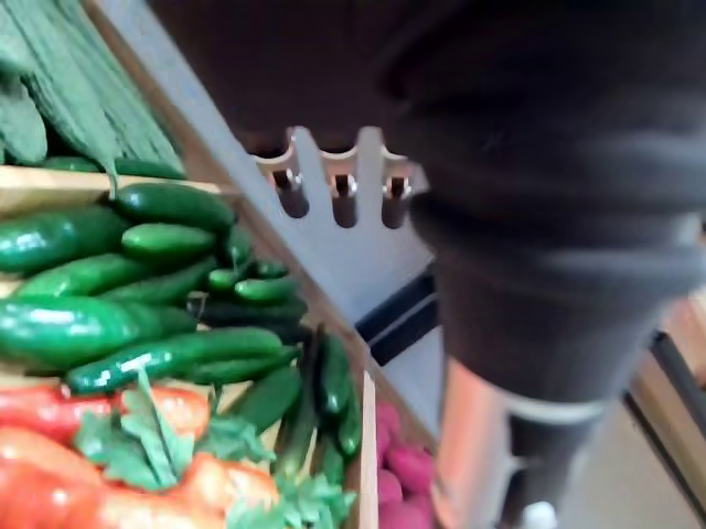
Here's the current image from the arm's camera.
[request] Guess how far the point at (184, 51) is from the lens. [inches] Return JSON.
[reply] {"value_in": 2.7}
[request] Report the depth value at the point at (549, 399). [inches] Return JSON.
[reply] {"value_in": 3.0}
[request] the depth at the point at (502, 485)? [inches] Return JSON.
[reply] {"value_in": 3.5}
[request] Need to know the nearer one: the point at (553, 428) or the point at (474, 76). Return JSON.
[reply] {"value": "point at (474, 76)"}
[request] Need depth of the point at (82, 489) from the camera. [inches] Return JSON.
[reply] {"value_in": 4.6}
